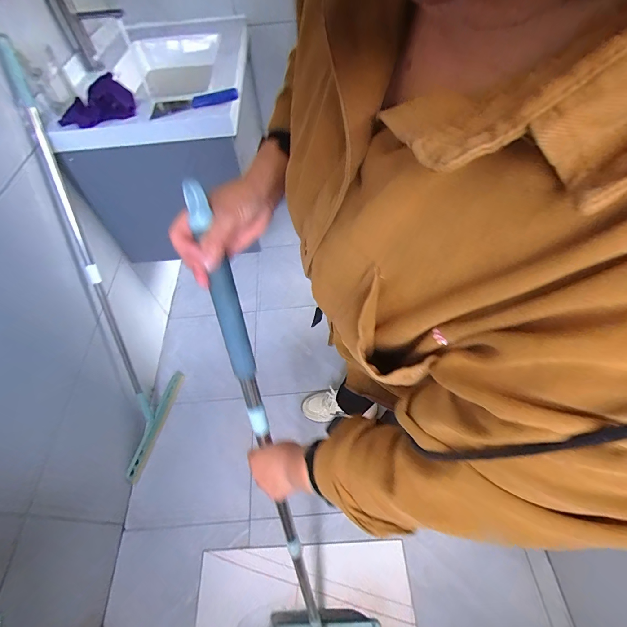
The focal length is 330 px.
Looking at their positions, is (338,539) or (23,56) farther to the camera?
(338,539)

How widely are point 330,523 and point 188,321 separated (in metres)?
0.99

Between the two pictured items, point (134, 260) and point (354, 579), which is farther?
point (134, 260)

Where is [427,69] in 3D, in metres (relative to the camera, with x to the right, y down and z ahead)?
(0.054, -0.115, 0.157)

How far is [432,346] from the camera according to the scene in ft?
0.60

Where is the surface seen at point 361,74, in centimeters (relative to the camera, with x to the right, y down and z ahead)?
(2.4, -11.7, 16.3)

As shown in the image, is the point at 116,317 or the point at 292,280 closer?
the point at 116,317

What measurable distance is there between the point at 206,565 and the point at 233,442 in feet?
1.19

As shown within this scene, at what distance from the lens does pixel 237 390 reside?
1353 mm

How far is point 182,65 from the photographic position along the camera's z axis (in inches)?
51.73

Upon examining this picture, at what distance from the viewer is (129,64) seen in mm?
1053

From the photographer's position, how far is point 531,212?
123 millimetres

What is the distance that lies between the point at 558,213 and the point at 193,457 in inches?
51.69

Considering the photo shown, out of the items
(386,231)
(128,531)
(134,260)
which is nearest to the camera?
(386,231)

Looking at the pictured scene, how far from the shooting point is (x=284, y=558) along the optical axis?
3.309ft

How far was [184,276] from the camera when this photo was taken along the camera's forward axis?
1669 millimetres

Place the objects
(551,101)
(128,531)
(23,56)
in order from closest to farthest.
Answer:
(551,101) → (23,56) → (128,531)

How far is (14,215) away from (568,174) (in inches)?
38.02

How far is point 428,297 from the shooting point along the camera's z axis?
17.0cm

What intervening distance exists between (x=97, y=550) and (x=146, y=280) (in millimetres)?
909

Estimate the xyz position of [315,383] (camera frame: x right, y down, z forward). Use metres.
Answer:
(0.008, 0.276, 1.314)

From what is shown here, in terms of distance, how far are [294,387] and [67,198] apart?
3.053 feet

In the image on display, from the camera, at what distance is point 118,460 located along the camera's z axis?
1.07m
